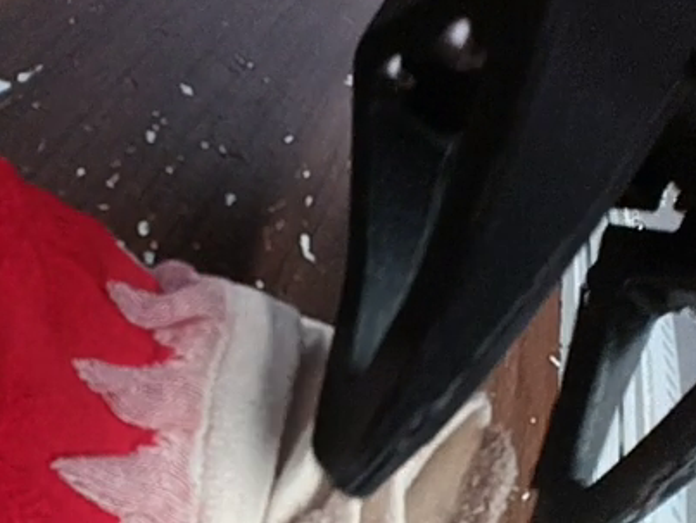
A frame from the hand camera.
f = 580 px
foreground pick, point (x=627, y=358) vs point (x=92, y=516)	point (x=92, y=516)
3D distance between point (x=206, y=209) and point (x=92, y=516)	2.7 in
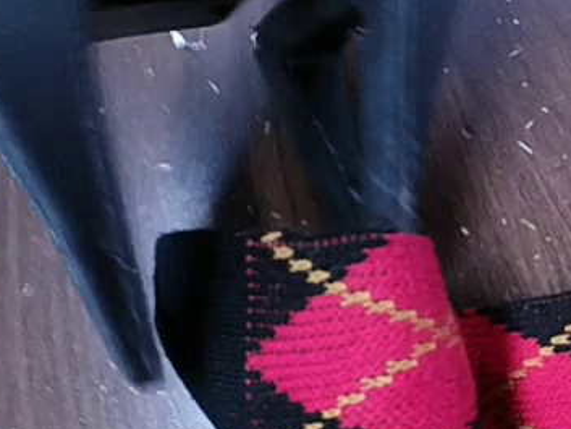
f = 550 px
foreground pick, point (x=322, y=204) vs point (x=385, y=131)	point (x=385, y=131)
3D distance between point (x=495, y=36) and point (x=67, y=50)	4.6 in
